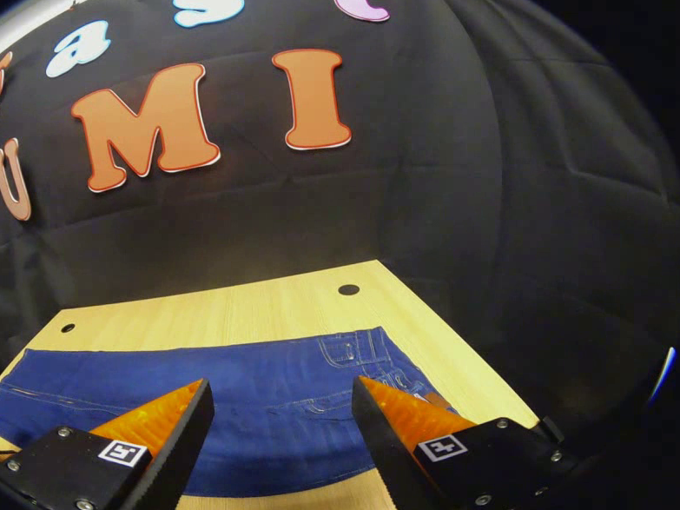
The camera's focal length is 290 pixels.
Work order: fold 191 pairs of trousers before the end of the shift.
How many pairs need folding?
191 pairs
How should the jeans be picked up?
Pinch the fabric at the waistband or an edge
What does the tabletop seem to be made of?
Light wood or wood laminate
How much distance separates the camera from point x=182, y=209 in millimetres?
It's 601 mm away.
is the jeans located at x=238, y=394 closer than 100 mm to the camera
No
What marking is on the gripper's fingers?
Each finger carries a small square black-and-white marker.
